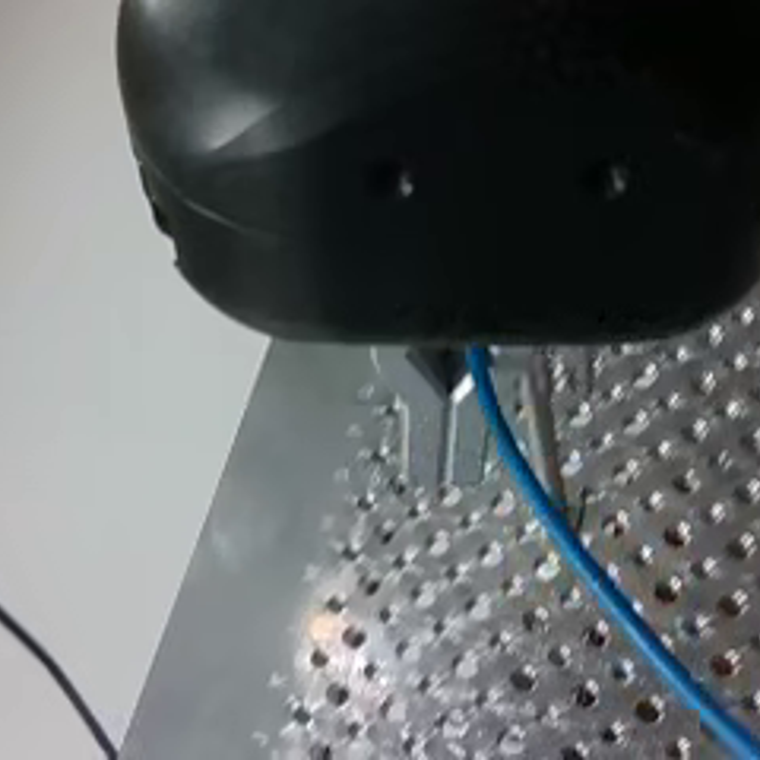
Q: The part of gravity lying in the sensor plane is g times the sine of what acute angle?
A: 32 degrees
